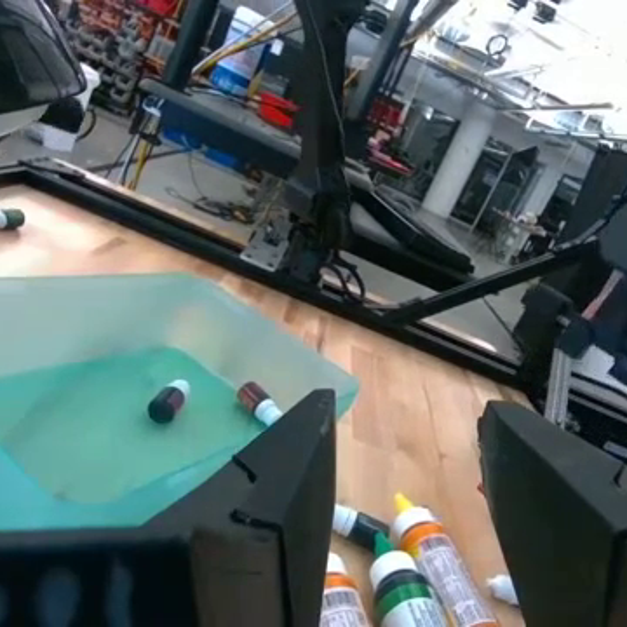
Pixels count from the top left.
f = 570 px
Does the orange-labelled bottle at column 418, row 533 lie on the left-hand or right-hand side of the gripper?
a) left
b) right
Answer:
b) right
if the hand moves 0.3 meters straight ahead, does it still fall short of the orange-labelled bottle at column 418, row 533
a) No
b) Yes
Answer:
a) No
